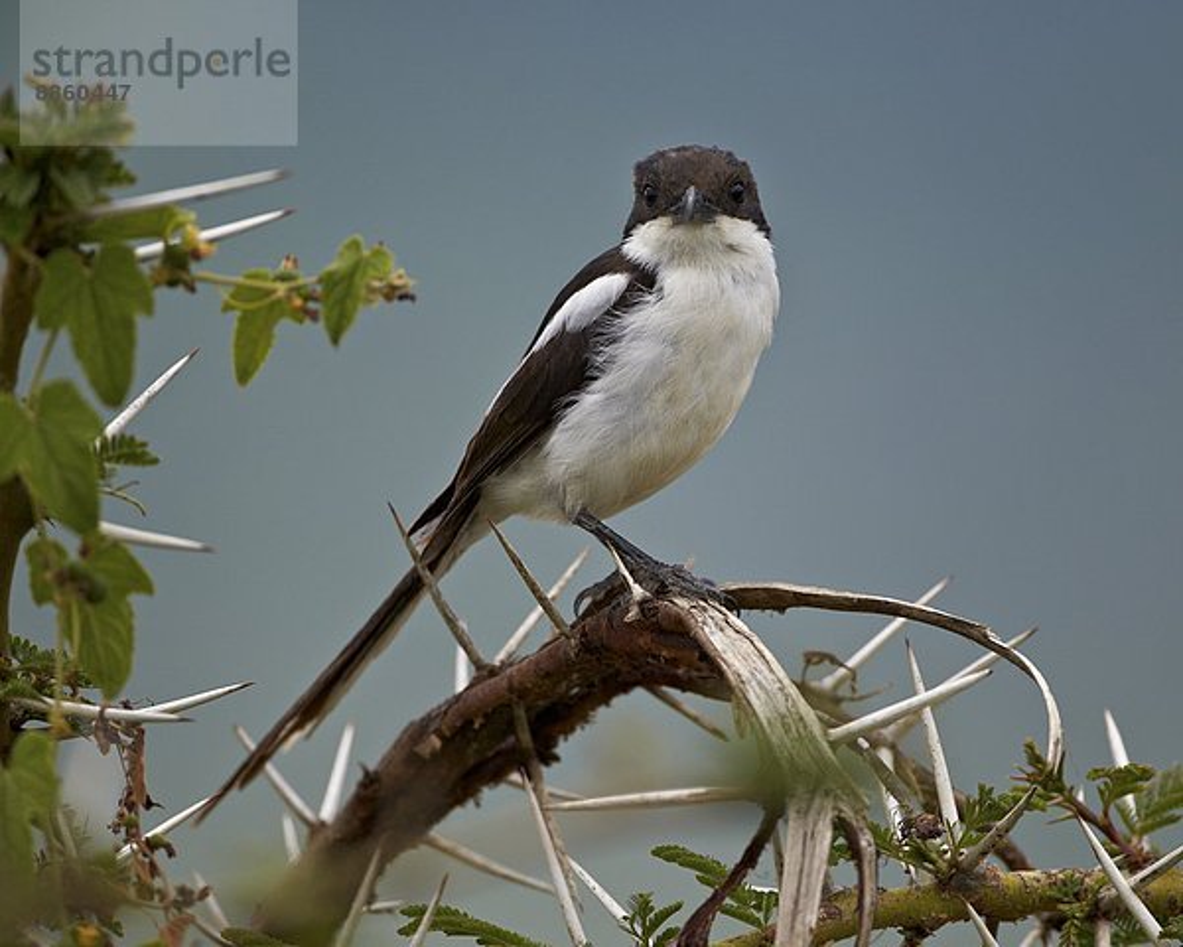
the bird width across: 73 millimeters
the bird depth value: 567 millimeters
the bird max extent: 200 millimeters
